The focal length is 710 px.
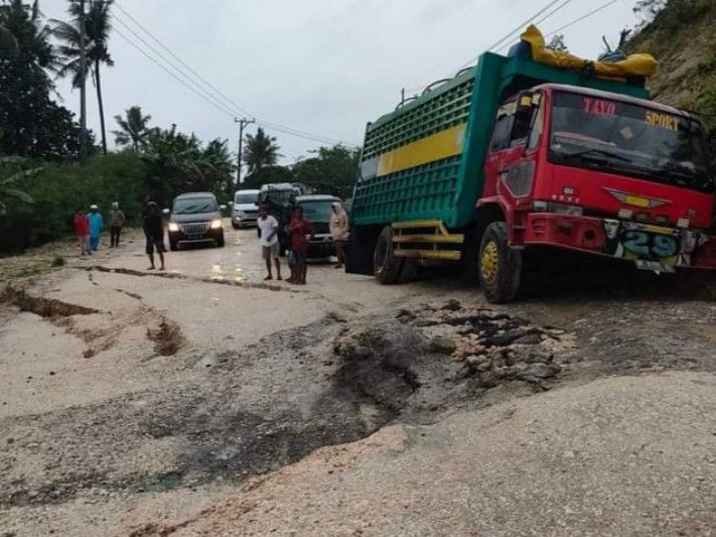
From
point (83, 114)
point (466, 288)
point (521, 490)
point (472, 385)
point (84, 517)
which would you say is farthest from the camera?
point (83, 114)

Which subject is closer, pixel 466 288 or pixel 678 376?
pixel 678 376

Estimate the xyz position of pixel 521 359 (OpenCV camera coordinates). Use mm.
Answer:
(1299, 722, 5661)

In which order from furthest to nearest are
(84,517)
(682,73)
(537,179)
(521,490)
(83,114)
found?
1. (83,114)
2. (682,73)
3. (537,179)
4. (84,517)
5. (521,490)

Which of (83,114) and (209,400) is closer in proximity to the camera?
(209,400)

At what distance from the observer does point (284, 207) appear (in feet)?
60.6

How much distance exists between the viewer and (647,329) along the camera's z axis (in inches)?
240

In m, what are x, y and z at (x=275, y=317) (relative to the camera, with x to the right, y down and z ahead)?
(-1.06, 0.63, 9.05)

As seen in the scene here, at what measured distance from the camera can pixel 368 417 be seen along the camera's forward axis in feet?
17.9

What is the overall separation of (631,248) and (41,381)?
620 cm

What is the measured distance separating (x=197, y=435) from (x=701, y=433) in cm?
346

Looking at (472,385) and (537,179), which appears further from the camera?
(537,179)

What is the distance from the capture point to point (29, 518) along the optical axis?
4161 mm

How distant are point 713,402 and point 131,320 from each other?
741 cm

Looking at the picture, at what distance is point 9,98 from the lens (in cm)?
4291

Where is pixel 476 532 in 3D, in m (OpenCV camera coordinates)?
(0.52, 1.15, 3.11)

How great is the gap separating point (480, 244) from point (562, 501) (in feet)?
19.4

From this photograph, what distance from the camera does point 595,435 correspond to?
391 cm

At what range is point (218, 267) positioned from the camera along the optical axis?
1605 cm

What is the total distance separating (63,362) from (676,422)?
6.49 m

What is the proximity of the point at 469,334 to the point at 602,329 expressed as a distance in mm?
1213

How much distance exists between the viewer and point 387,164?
12.8 m

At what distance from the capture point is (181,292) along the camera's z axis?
11.6 metres
